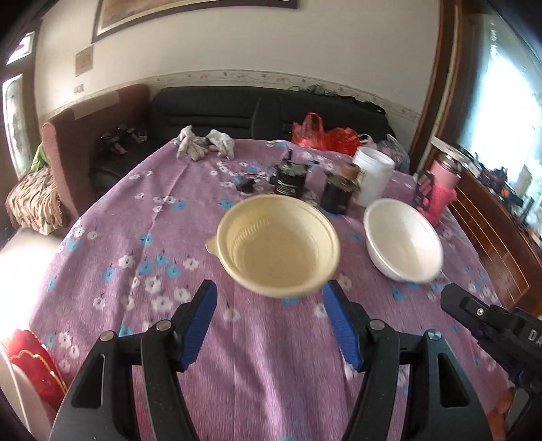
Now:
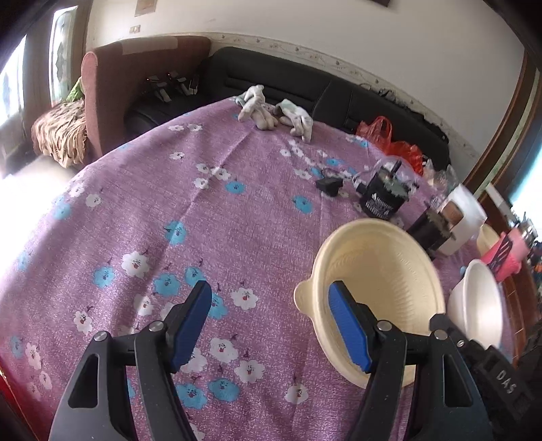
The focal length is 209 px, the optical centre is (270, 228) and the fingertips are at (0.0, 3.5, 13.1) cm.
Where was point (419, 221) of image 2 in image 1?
[325, 187]
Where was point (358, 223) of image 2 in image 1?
[250, 199]
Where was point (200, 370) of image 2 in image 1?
[169, 309]
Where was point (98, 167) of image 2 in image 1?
[89, 215]
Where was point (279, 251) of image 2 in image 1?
[209, 234]
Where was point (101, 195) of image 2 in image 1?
[97, 231]
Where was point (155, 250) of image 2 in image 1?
[137, 251]
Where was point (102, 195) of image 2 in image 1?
[97, 231]
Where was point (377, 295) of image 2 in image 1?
[287, 247]
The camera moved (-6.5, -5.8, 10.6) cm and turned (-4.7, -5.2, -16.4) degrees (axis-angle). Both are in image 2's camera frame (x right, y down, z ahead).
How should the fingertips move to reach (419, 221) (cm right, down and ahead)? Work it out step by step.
Same point in image 1: (325, 187)
Lens distortion: too large to triangulate
Depth by eye ≈ 24.9 cm
Right of the camera ≈ 22.0 cm
Down from the camera ≈ -1.1 cm
Offset = (right, down, depth) − fingertips = (22.0, -1.1, 24.9) − (0.0, 3.5, 13.1) = (22.0, -4.6, 11.8) cm
Between the fingers? no
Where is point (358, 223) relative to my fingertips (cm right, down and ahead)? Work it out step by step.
Same point in image 1: (250, 199)
Lens distortion: too large to triangulate
Depth by eye ≈ 16.2 cm
Right of the camera ≈ 7.3 cm
Down from the camera ≈ -0.4 cm
Offset = (right, down, depth) − fingertips = (7.3, -0.4, 16.2) − (0.0, 3.5, 13.1) = (7.3, -3.9, 3.1) cm
Between the fingers? no
